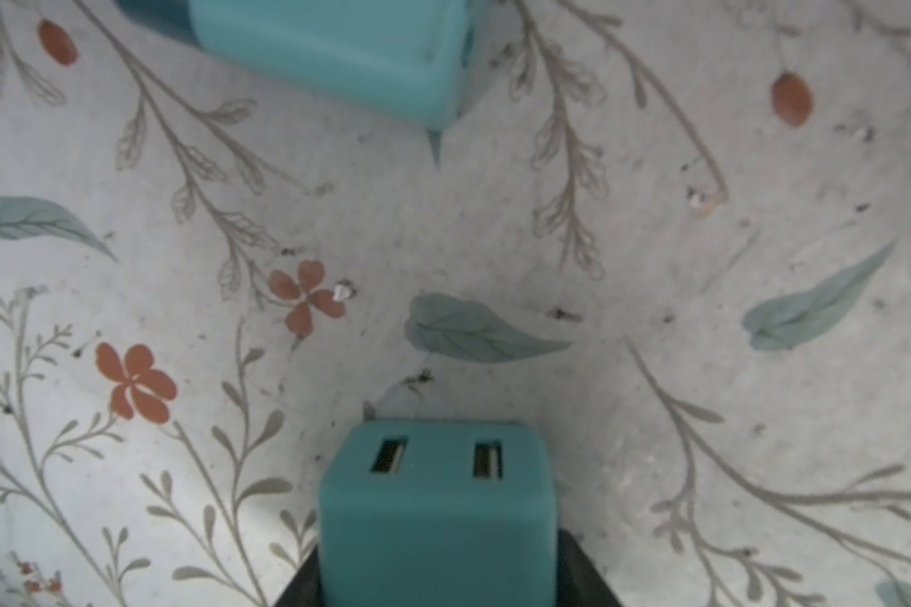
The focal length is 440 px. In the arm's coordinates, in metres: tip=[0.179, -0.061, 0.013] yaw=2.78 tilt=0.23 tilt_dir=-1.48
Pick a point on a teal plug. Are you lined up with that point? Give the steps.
Teal plug: at (434, 504)
Going straight down, the gripper lands at: (440, 561)
Gap right in the image ≈ 0.001 m
Gap up in the image ≈ 0.027 m
Image right, in the arm's axes = (cos(yaw), sin(yaw)) = (cos(2.78), sin(2.78)) = (-0.935, 0.354)
Image up, in the arm's axes = (-sin(yaw), cos(yaw)) = (-0.354, -0.935)
Move = gap right × image right + gap up × image up = 0.001 × (-0.935, 0.354) + 0.027 × (-0.354, -0.935) = (-0.010, -0.025) m
New position = tip + move = (0.179, -0.061) + (-0.010, -0.025) = (0.169, -0.086) m
Length of the move = √((-0.010)² + (-0.025)²) = 0.027 m
Lined up (within 0.02 m)? 0.027 ≥ 0.02, so no
